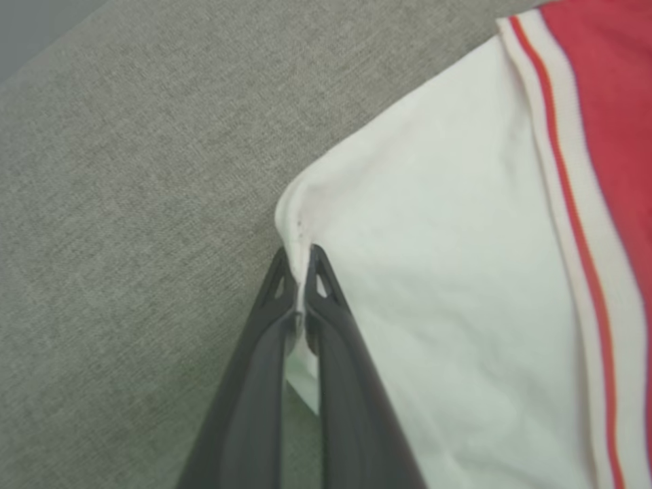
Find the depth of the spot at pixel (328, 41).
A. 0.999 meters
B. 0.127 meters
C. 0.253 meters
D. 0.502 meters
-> B
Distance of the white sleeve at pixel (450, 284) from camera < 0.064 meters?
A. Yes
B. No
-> B
